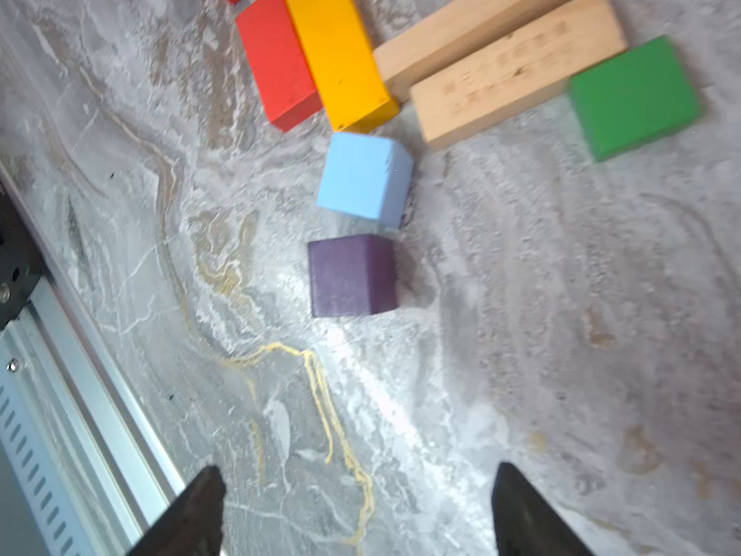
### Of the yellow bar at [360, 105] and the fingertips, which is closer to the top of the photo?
the yellow bar at [360, 105]

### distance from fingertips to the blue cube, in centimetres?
10.6

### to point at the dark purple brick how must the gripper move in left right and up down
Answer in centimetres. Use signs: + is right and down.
-0.2, -1.6

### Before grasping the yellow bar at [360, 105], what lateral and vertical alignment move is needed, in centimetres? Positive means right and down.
+0.3, -6.7

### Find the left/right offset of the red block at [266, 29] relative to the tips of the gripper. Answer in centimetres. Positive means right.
-4.5

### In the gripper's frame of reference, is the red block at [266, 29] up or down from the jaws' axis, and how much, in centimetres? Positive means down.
-9.6

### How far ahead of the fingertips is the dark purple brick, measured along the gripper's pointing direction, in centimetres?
8.1

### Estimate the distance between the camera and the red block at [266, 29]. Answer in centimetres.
20.1

